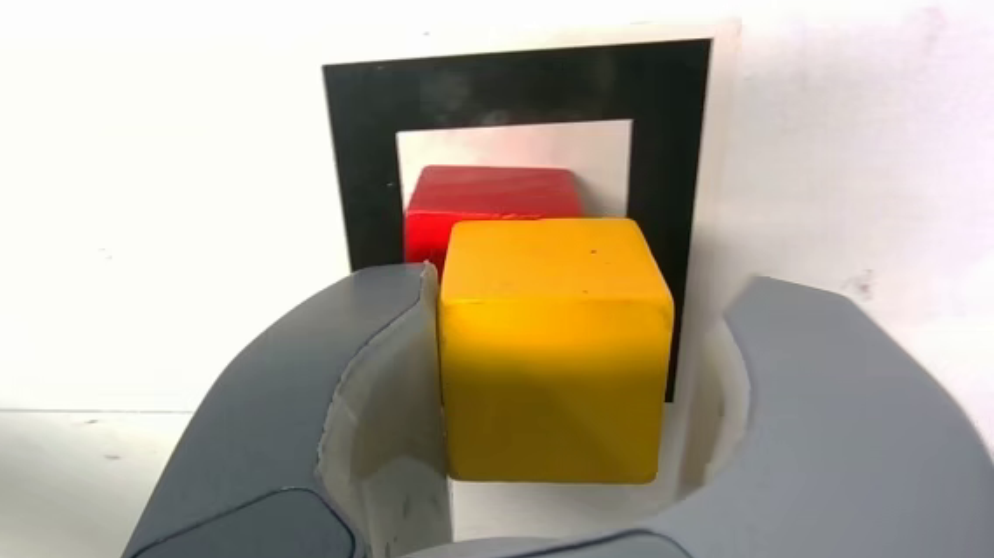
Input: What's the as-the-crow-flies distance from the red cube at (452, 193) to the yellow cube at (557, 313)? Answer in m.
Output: Straight line: 0.063m.
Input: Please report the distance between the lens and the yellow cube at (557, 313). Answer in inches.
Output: Maybe 4.4in.
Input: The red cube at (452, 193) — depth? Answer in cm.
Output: The red cube at (452, 193) sits about 16.5cm away.
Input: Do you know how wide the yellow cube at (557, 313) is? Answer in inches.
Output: 1.5in or so.
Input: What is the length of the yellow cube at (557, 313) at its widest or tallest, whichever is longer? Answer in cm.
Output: 5.3cm or so.
